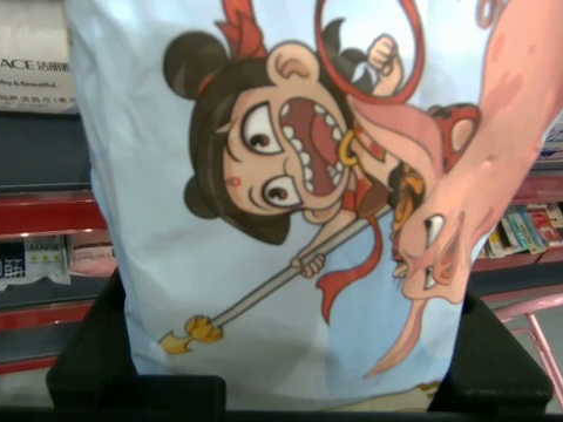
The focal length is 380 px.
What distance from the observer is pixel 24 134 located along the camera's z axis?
0.995 ft

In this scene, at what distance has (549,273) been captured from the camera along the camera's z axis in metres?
1.094

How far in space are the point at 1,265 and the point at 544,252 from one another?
117.7 cm

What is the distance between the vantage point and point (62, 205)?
0.970 feet

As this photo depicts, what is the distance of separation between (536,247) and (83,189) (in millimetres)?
1047

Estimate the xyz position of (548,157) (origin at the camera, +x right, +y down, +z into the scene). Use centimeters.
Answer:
(31.0, -6.2, 47.8)

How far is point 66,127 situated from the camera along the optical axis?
31.8 cm

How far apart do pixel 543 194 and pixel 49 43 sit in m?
0.554

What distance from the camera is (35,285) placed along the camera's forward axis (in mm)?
618

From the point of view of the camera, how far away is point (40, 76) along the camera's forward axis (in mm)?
268

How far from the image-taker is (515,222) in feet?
3.262

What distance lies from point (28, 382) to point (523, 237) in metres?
1.299

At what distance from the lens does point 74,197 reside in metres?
0.296

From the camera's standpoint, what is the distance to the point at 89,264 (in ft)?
2.065

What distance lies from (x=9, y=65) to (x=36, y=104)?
0.042 metres

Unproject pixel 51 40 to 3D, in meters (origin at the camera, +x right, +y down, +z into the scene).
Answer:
(-0.158, -0.118, 0.249)

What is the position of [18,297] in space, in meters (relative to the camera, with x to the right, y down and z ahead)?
(-0.443, 0.146, 0.604)
